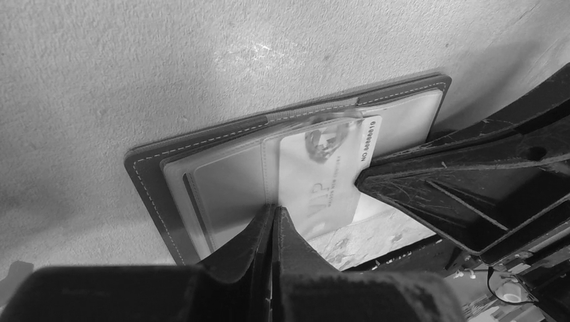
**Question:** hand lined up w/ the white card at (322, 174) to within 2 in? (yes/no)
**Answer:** Yes.

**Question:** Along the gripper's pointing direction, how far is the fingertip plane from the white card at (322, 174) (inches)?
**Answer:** 0.6

